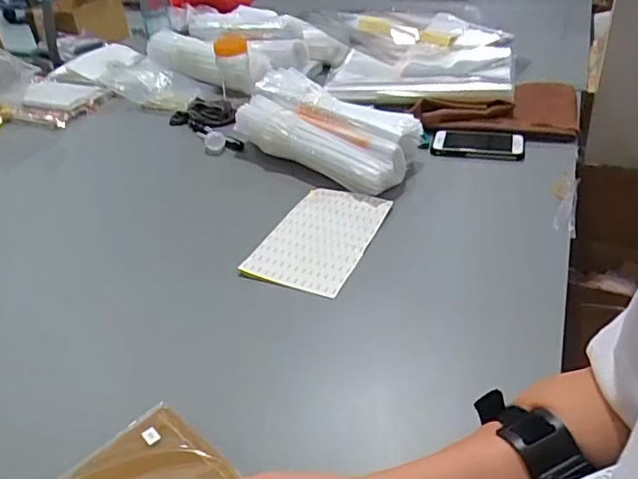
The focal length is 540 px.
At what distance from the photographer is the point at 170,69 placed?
1040 millimetres

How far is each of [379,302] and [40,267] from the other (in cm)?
55.9

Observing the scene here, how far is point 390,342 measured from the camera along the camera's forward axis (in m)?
0.895

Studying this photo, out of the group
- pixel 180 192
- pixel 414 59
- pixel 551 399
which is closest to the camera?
pixel 551 399

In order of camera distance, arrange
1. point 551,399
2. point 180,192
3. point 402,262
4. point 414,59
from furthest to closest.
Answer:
point 414,59 → point 180,192 → point 402,262 → point 551,399

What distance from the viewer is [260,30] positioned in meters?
1.084

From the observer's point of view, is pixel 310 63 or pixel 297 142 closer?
pixel 297 142

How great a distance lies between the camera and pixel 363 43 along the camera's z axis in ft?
3.641

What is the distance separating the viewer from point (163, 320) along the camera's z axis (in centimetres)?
97.0

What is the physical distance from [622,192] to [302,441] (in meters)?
0.820

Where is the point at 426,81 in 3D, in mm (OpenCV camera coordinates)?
(198, -291, 999)

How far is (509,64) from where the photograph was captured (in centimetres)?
110.1

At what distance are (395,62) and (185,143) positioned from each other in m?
0.465

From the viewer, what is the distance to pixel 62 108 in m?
1.027

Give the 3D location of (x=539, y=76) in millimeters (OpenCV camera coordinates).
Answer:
(475, -351, 1166)

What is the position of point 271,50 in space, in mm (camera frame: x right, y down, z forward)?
(-94, -372, 1068)

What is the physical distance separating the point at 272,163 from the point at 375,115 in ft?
0.570

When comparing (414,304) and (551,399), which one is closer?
(551,399)

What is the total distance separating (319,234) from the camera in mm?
698

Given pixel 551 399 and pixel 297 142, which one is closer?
pixel 551 399

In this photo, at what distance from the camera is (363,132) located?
79.8 cm

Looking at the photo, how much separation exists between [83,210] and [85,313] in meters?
0.181

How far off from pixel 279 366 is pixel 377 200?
0.369 metres
